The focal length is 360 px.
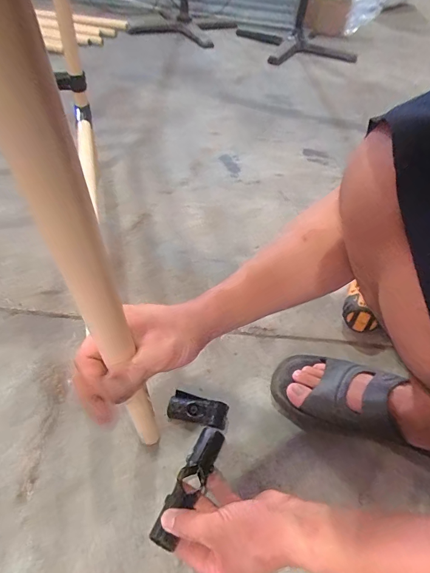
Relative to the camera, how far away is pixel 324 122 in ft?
3.967

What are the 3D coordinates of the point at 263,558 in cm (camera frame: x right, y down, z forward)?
(4.4, 24.4, 32.7)

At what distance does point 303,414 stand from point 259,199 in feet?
1.831

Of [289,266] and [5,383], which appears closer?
[289,266]

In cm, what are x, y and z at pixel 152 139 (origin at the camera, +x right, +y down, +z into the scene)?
(-18.6, -43.9, 108.8)

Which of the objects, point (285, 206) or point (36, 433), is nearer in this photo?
point (36, 433)

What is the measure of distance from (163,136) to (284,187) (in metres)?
0.418

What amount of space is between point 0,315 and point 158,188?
1.518ft

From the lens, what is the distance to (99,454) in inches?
19.08

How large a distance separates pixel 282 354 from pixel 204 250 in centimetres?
28.4

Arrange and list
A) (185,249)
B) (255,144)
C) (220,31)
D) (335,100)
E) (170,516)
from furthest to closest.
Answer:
(220,31) → (335,100) → (255,144) → (185,249) → (170,516)

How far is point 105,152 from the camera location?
3.426 feet

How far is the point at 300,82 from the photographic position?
1482mm

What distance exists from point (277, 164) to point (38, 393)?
83.0cm

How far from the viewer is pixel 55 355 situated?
0.577 meters

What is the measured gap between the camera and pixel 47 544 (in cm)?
41.7

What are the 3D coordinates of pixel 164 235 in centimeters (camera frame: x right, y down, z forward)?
(-11.1, -11.1, 79.7)

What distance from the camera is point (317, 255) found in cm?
38.4

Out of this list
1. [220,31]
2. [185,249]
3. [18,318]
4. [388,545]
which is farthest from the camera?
[220,31]

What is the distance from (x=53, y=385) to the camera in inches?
21.58

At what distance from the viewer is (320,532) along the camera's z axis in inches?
12.29

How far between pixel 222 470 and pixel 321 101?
1486 mm

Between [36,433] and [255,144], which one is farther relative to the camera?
[255,144]
